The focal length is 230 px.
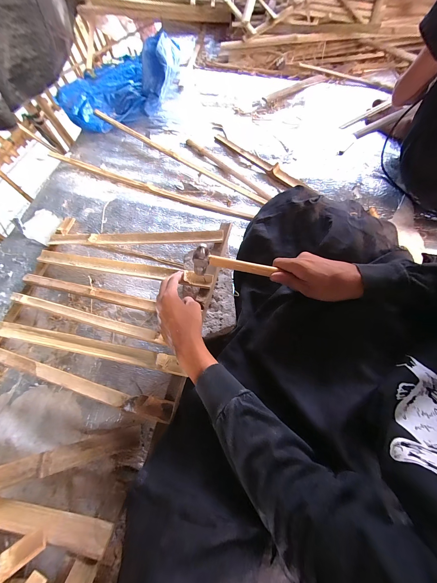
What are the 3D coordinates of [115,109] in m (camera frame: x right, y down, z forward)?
(-0.389, -0.684, 0.858)

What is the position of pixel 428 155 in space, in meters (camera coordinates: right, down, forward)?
(0.483, -0.313, 0.525)

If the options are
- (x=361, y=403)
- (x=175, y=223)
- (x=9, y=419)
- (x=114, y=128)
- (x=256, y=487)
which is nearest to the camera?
(x=256, y=487)

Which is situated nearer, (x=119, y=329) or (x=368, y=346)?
(x=368, y=346)

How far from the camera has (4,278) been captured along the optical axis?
627 mm

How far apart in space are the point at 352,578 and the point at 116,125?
45.50 inches

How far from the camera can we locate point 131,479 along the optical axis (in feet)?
1.391

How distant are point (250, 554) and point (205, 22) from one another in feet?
6.258

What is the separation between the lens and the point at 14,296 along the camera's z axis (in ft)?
1.909

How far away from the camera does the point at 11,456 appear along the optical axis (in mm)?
439

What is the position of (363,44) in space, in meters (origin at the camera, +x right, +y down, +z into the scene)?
(0.602, -1.027, 0.950)

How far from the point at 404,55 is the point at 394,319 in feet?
4.277

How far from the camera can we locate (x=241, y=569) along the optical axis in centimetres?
24.0

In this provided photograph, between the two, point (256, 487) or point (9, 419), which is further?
point (9, 419)

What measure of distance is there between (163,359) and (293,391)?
0.783ft

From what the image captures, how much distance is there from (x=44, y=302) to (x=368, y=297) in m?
0.690

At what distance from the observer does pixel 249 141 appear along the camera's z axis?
801 millimetres

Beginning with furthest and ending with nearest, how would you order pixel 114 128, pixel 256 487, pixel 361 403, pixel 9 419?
pixel 114 128, pixel 9 419, pixel 361 403, pixel 256 487

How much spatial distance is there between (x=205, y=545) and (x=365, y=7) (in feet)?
5.701

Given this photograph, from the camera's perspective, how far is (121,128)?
2.700ft

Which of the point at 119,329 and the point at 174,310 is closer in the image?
the point at 174,310

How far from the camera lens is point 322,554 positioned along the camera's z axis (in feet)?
0.673

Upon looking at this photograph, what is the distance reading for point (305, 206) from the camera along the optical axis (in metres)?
0.482
